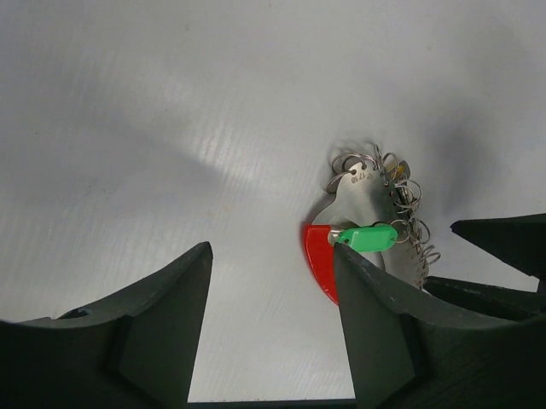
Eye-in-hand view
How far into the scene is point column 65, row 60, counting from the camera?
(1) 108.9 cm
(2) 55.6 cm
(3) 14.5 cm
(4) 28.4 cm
3
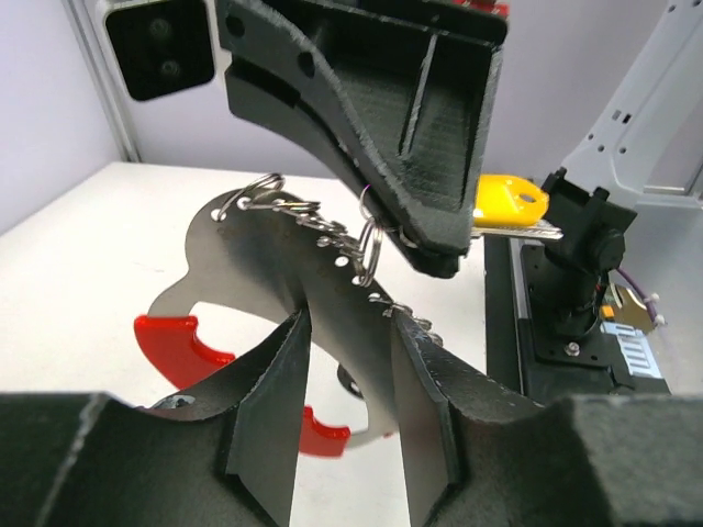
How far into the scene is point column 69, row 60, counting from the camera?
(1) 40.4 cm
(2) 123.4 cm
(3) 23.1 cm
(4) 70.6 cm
4
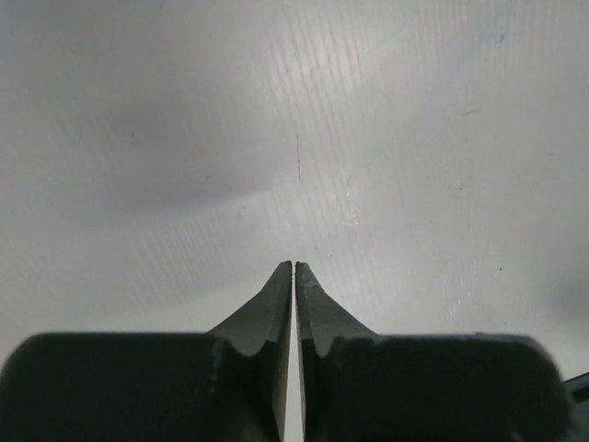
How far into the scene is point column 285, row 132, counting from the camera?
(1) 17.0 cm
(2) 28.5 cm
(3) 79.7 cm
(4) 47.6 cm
1
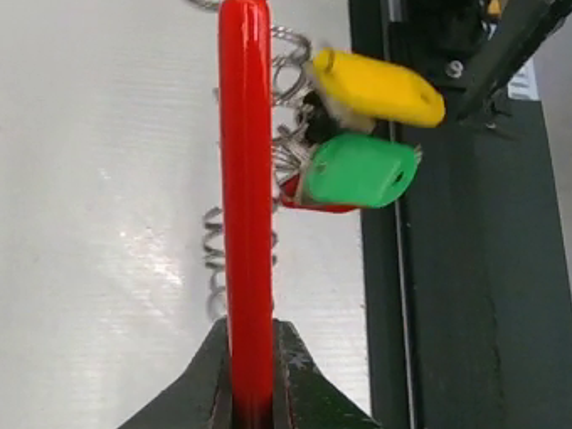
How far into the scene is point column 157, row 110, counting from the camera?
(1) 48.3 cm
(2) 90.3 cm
1
